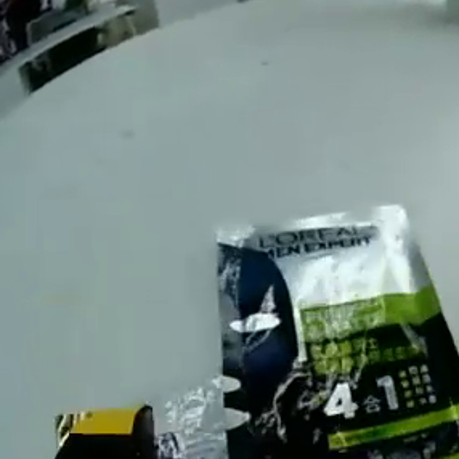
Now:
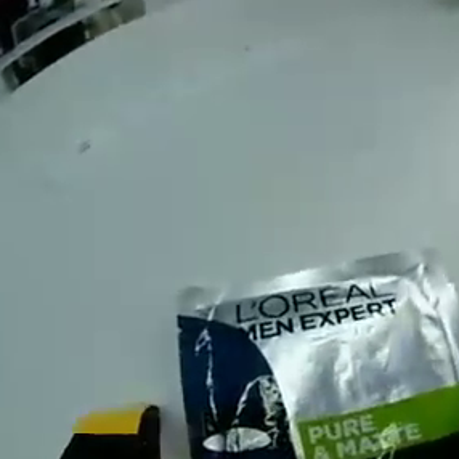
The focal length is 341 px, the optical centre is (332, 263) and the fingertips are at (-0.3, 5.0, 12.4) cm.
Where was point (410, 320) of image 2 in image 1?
[380, 250]
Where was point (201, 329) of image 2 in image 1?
[233, 254]
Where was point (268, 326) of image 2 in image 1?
[282, 250]
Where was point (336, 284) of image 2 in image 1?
[329, 227]
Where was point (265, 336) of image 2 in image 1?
[280, 255]
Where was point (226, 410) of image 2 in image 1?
[247, 305]
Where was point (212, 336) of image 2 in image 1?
[241, 258]
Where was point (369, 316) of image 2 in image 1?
[352, 246]
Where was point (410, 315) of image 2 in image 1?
[381, 247]
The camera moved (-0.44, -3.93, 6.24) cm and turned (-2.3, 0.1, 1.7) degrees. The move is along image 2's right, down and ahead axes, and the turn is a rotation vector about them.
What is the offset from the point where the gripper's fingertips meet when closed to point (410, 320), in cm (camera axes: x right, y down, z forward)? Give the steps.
In image 1: (380, 250)
Lens distortion: small
Without the rotation = (380, 250) rotated by (2.3, -0.1, -1.7) degrees = (379, 235)
Shift in y = 235 − 320 = -85 px
Pixels from centre = 235 − 263 = -28 px
Depth = (focal length × move down − pixels from centre × move ahead) ÷ shift = (341 × (-3.93) − (-28) × 6.24) ÷ (-85) = (-1340.13 − (-174.72)) ÷ (-85) = -1165.41 ÷ (-85) = 13.7 cm
Right of the camera = (x − centre x) × depth ÷ focal length = (410 − 332) × 13.7 ÷ 341 = 3.1 cm
Down from the camera = (y − centre y) × depth ÷ focal length = (320 − 263) × 13.7 ÷ 341 = 2.3 cm
Offset = (right, down, depth) − fingertips = (3.1, 2.3, 13.7) − (-0.3, 5.0, 12.4) = (3.4, -2.7, 1.3) cm
Between the fingers? no
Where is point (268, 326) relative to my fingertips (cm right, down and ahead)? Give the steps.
In image 1: (282, 250)
Lens distortion: small
Without the rotation = (282, 250) rotated by (2.3, -0.1, -1.7) degrees = (281, 238)
Shift in y = 238 − 326 = -88 px
Pixels from centre = 238 − 263 = -25 px
Depth = (focal length × move down − pixels from centre × move ahead) ÷ shift = (341 × (-3.93) − (-25) × 6.24) ÷ (-88) = (-1340.13 − (-156)) ÷ (-88) = -1184.13 ÷ (-88) = 13.5 cm
Right of the camera = (x − centre x) × depth ÷ focal length = (268 − 332) × 13.5 ÷ 341 = -2.5 cm
Down from the camera = (y − centre y) × depth ÷ focal length = (326 − 263) × 13.5 ÷ 341 = 2.5 cm
Offset = (right, down, depth) − fingertips = (-2.5, 2.5, 13.5) − (-0.3, 5.0, 12.4) = (-2.2, -2.5, 1.1) cm
Between the fingers? no
